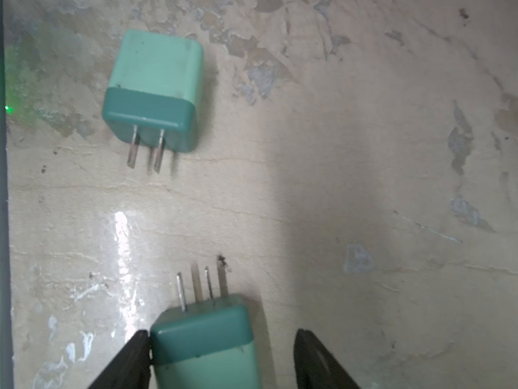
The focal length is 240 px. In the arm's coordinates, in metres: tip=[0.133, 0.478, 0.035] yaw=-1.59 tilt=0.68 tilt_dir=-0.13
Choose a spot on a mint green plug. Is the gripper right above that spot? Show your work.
Mint green plug: pixel (204, 354)
Spot straight below the gripper: (226, 346)
Error right in the image ≈ -0.009 m
Error up in the image ≈ -0.001 m
Image right, in the arm's axes = (cos(yaw), sin(yaw)) = (cos(-1.59), sin(-1.59)) = (-0.019, -1.000)
Image up, in the arm's axes = (-sin(yaw), cos(yaw)) = (1.000, -0.019)
Move = error right × image right + error up × image up = -0.009 × (-0.019, -1.000) + (-0.001) × (1.000, -0.019) = (-0.001, 0.009) m
Target = tip + move = (0.133, 0.478) + (-0.001, 0.009) = (0.132, 0.487) m
Distance to move = √((-0.001)² + 0.009²) = 0.009 m
Lined up (within 0.02 m)? 0.009 < 0.02, so yes
